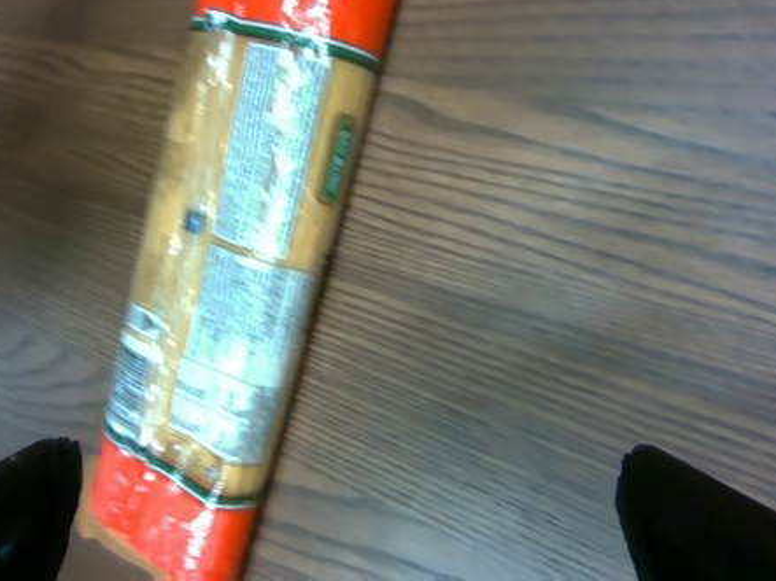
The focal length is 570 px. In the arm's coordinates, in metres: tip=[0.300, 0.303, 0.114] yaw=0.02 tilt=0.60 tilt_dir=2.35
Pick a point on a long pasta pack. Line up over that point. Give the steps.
Long pasta pack: at (293, 11)
Where the gripper would land: (492, 358)
Offset right in the image ~ -0.066 m
Offset up in the image ~ 0.124 m
Image right, in the arm's axes = (cos(yaw), sin(yaw)) = (cos(0.02), sin(0.02)) = (1.000, 0.020)
Image up, in the arm's axes = (-sin(yaw), cos(yaw)) = (-0.020, 1.000)
Move = offset right * image right + offset up * image up = -0.066 * (1.000, 0.020) + 0.124 * (-0.020, 1.000) = (-0.068, 0.123) m
New position = tip + move = (0.300, 0.303) + (-0.068, 0.123) = (0.232, 0.426) m
Length of the move = sqrt((-0.068)**2 + 0.123**2) = 0.141 m
Already lined up (within 0.02 m)? 0.141 >= 0.02, so no
